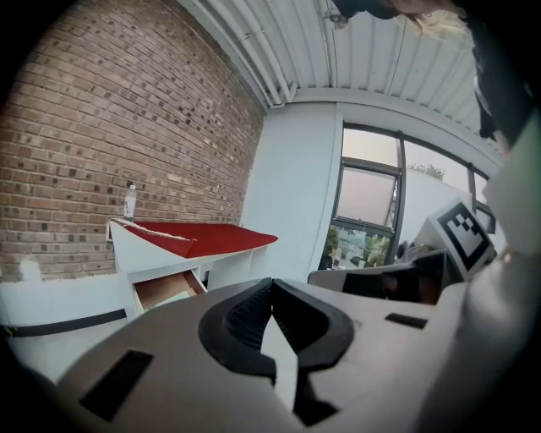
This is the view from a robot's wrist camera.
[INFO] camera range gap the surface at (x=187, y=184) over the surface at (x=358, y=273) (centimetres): 87
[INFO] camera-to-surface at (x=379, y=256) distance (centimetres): 136
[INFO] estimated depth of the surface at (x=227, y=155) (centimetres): 129
